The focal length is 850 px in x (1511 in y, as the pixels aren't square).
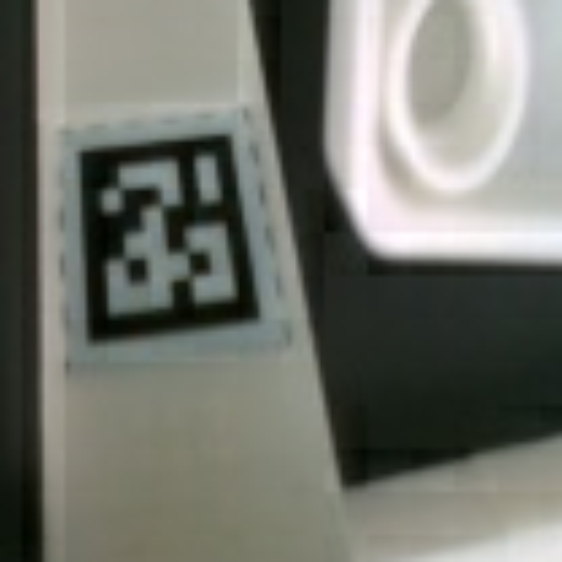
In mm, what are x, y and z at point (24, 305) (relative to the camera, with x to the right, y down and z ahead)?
(-74, 4, 239)

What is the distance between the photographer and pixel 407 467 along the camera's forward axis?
26.3 cm

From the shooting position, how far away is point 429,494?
0.255m

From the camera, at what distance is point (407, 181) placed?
0.219 meters

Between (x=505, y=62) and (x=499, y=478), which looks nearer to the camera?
(x=505, y=62)

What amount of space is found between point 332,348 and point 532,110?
65 millimetres

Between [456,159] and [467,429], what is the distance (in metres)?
0.062

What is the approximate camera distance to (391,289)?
0.254m

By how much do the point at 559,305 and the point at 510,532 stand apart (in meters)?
0.044

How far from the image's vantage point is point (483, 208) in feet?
0.739

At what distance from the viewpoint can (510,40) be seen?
21.9 cm

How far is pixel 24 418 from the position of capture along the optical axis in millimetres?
245

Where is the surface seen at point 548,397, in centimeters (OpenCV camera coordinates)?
(7.8, 2.0, 26.6)

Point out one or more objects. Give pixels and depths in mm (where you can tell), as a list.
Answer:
- empty corner socket [456,72]: 231 mm
- white square-section plastic leg [186,407]

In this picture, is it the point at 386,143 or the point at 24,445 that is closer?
the point at 386,143

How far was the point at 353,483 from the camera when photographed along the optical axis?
26.2 centimetres

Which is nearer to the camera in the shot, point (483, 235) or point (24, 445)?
point (483, 235)

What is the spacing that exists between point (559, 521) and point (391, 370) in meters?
0.050
